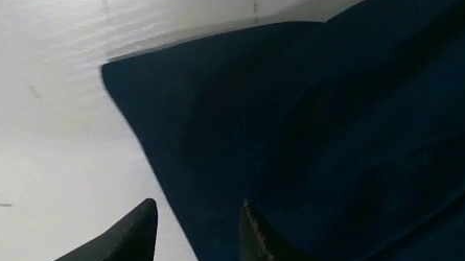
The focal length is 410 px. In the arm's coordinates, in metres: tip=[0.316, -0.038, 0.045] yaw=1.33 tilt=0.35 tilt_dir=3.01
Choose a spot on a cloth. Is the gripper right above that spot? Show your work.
Cloth: at (380, 129)
Spot straight below the gripper: (201, 165)
Gap right in the image ~ 0.070 m
Gap up in the image ~ 0.020 m
Image right, in the arm's axes = (cos(yaw), sin(yaw)) = (cos(1.33), sin(1.33)) = (0.238, 0.971)
Image up, in the arm's axes = (-sin(yaw), cos(yaw)) = (-0.971, 0.238)
Move = gap right * image right + gap up * image up = 0.070 * (0.238, 0.971) + 0.020 * (-0.971, 0.238) = (-0.003, 0.073) m
Target = tip + move = (0.316, -0.038) + (-0.003, 0.073) = (0.313, 0.035) m
Length of the move = sqrt((-0.003)**2 + 0.073**2) = 0.073 m
Lined up (within 0.02 m)? 0.073 >= 0.02, so no
